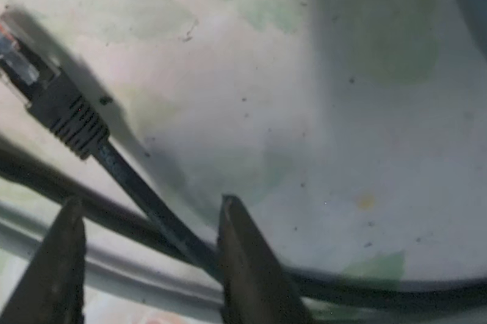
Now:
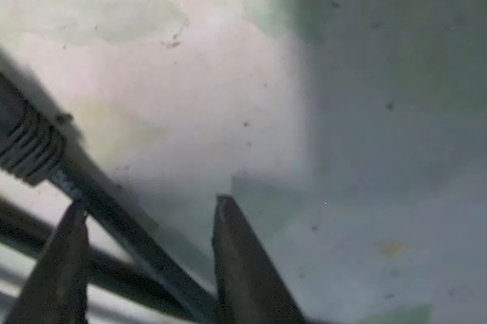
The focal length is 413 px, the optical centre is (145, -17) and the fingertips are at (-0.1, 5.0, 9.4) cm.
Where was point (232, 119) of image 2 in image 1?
[233, 96]
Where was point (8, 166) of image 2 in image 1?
[66, 138]
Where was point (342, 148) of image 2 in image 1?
[318, 116]
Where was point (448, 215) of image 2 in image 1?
[407, 169]
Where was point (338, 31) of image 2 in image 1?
[307, 24]
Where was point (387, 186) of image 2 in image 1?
[356, 147]
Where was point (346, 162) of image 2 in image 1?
[323, 128]
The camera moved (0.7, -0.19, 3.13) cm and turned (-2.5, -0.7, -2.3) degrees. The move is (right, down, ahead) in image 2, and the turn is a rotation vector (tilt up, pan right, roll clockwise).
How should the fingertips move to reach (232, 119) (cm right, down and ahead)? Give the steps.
Same point in image 1: (233, 96)
Lens distortion: small
Without the rotation = (233, 96) rotated by (2.5, 0.7, 2.3) degrees = (233, 81)
Shift in y = 81 - 119 = -38 px
Pixels from centre = 81 - (-17) = 98 px
Depth = (focal length * move down - pixels from centre * move ahead) / shift = (413 * (-0.19) - 98 * 3.13) / (-38) = (-78.47 - 306.74) / (-38) = -385.21 / (-38) = 10.1 cm
Right of the camera: about 2.1 cm
Down from the camera: about 3.1 cm
Offset = (right, down, depth) - fingertips = (2.1, 3.1, 10.1) - (-0.1, 5.0, 9.4) = (2.2, -1.9, 0.7) cm
Between the fingers? no
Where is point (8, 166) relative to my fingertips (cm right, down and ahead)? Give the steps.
Same point in image 1: (66, 138)
Lens distortion: small
Without the rotation = (66, 138) rotated by (2.5, 0.7, 2.3) degrees = (67, 114)
Shift in x = 67 - 8 = 59 px
Pixels from centre = 67 - 145 = -78 px
Depth = (focal length * move right - pixels from centre * move ahead) / shift = (413 * 0.7 - (-78) * 3.13) / 59 = (289.1 - (-244.14)) / 59 = 533.24 / 59 = 9.0 cm
Right of the camera: about -3.0 cm
Down from the camera: about 3.7 cm
Offset = (right, down, depth) - fingertips = (-3.0, 3.7, 9.0) - (-0.1, 5.0, 9.4) = (-2.9, -1.3, -0.4) cm
Between the fingers? maybe
